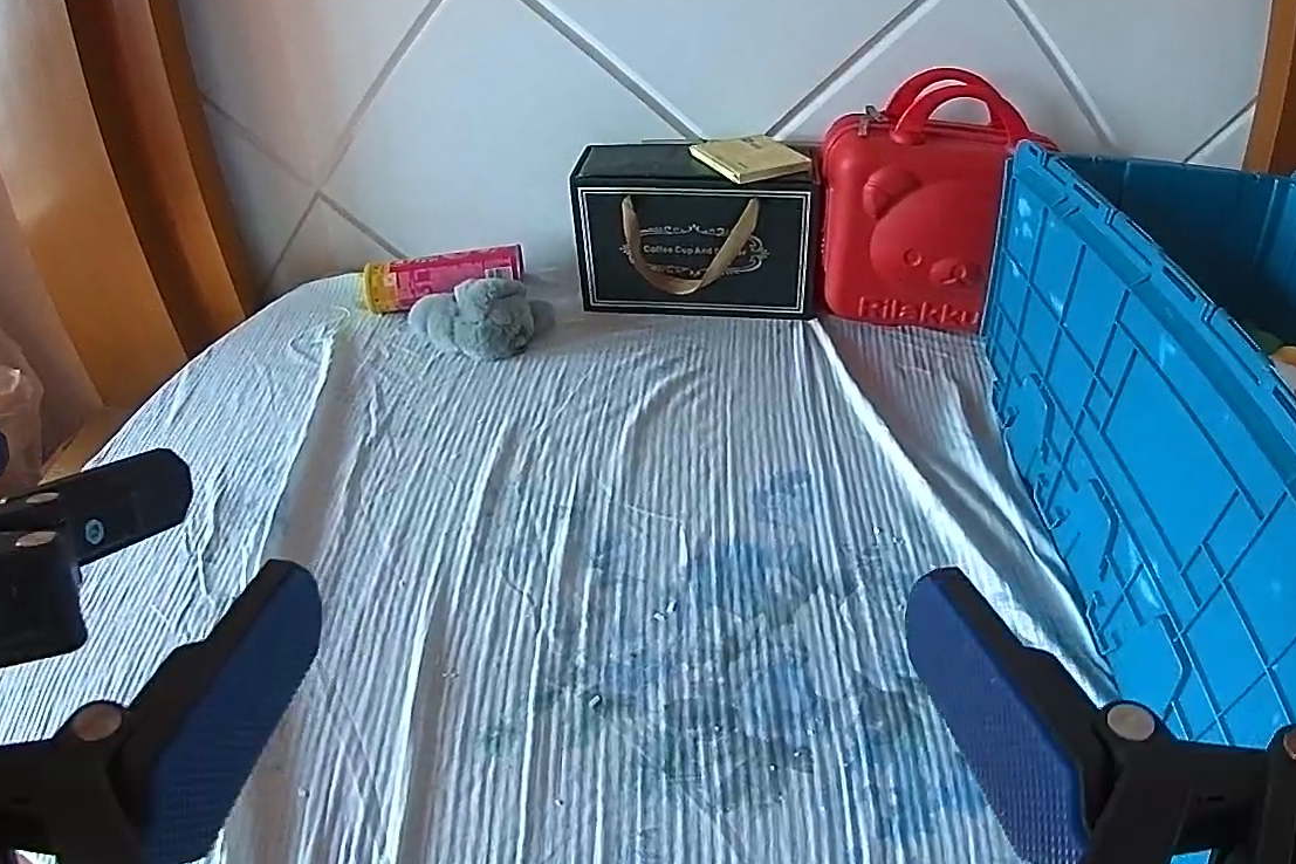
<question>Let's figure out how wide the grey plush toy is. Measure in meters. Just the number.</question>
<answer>0.095</answer>
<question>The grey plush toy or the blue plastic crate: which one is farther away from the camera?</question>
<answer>grey plush toy</answer>
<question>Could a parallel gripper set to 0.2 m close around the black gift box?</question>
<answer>No</answer>
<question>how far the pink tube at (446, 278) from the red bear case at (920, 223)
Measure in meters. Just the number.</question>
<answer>0.572</answer>
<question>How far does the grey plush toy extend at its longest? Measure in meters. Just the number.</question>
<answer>0.141</answer>
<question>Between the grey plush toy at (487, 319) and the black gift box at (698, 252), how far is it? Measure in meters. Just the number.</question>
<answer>0.252</answer>
